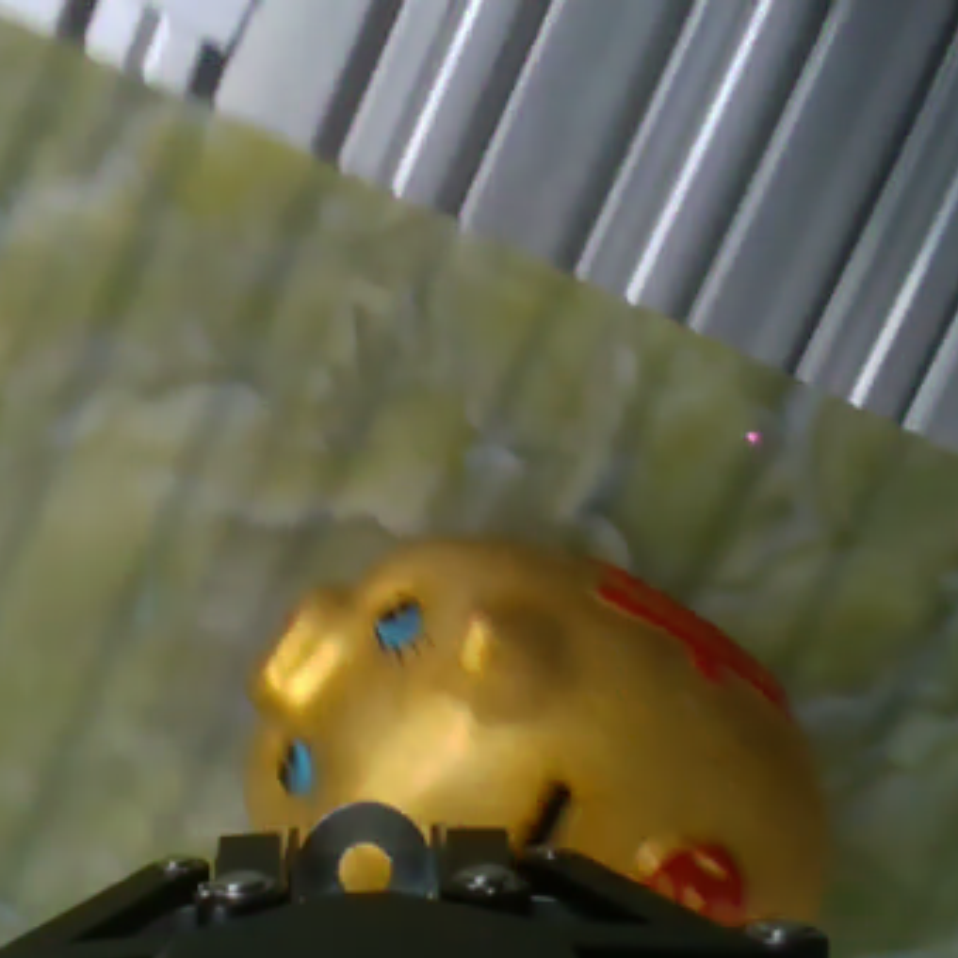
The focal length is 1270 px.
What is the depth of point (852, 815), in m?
0.417
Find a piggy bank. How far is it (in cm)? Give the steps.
Pixel: (495, 690)
Opposite edges: (266, 659), (811, 773)
Size in pixels = √((811 - 266)² + (773 - 659)²) = 557 px
Physical size ≈ 13.6 cm
Depth = focal length · physical size / size in pixels = 1270 · 13.6 / 557 = 31.0 cm
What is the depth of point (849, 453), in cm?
40.0
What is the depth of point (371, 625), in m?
0.318
